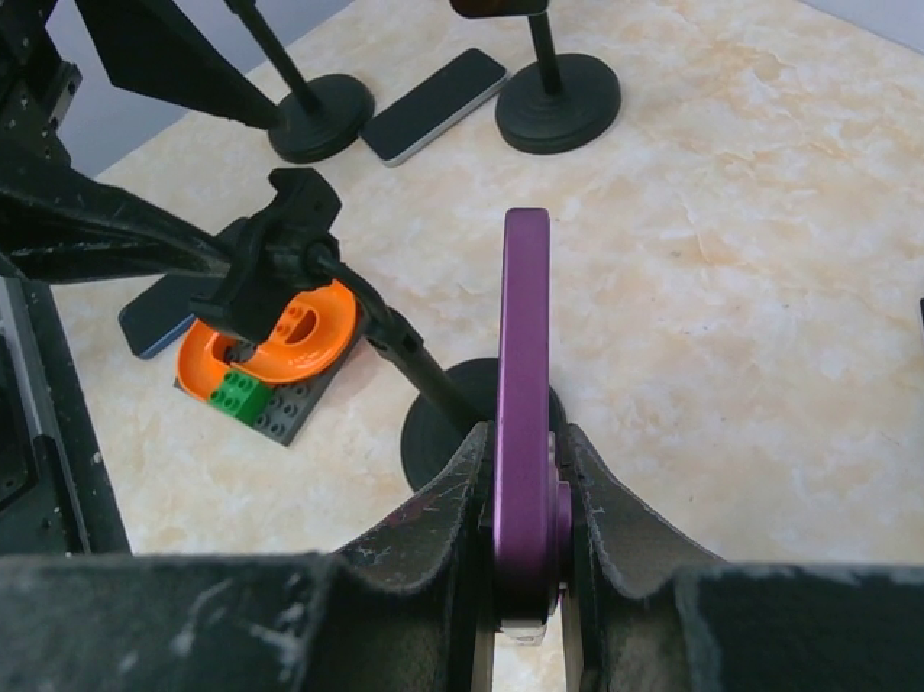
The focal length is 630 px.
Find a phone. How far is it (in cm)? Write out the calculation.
Pixel: (469, 78)
Edges: (374, 149), (496, 61)
Size in pixels = sqrt((496 - 374)^2 + (149 - 61)^2) = 150 px
Real size ≈ 14.4 cm
Depth = focal length * real size / size in pixels = 630 * 14.4 / 150 = 60.5 cm
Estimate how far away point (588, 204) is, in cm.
49.8
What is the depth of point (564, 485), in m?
0.103
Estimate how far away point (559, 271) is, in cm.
47.3
